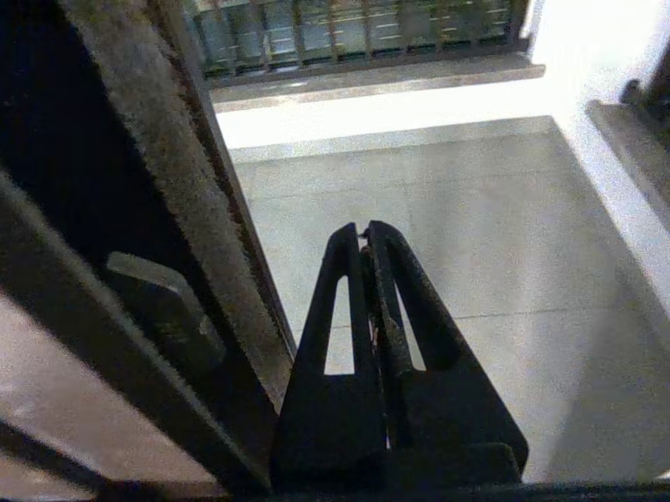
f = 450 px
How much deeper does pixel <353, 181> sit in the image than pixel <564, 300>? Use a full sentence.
Pixel <353, 181> is more remote from the camera than pixel <564, 300> by 37 centimeters.
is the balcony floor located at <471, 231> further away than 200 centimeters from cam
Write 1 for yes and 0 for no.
0
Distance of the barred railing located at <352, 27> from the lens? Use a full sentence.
The barred railing located at <352, 27> is at a depth of 160 centimeters.
